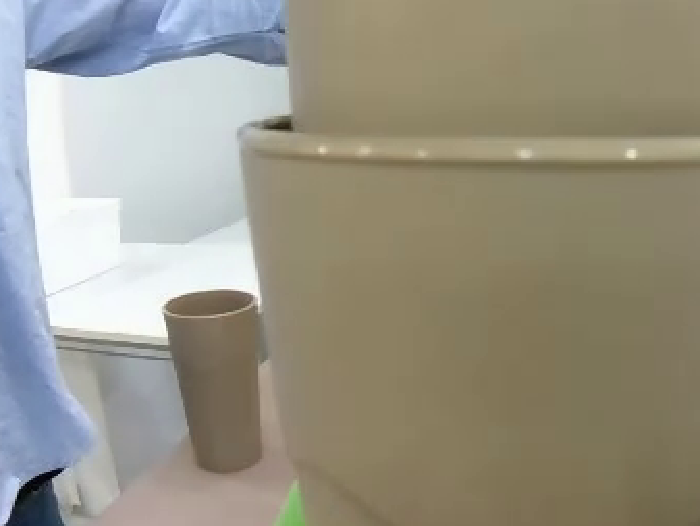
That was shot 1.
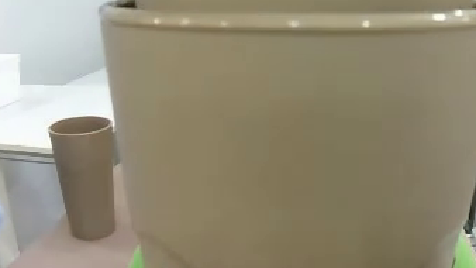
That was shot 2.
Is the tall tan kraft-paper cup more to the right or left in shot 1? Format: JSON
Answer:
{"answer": "left"}
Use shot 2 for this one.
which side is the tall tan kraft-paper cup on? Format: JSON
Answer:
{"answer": "left"}
